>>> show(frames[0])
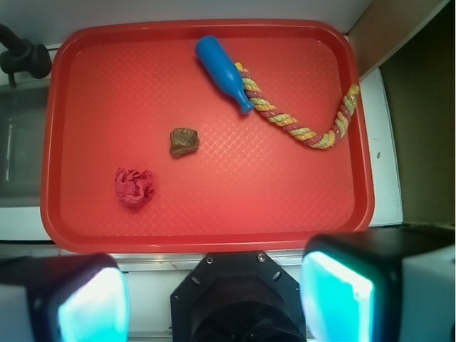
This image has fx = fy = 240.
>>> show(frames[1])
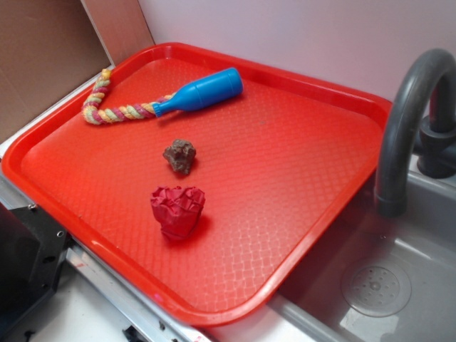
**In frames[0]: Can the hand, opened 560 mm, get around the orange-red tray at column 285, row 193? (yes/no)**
yes

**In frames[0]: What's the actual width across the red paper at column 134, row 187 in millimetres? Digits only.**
44

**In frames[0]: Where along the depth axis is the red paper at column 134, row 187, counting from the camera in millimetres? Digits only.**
260

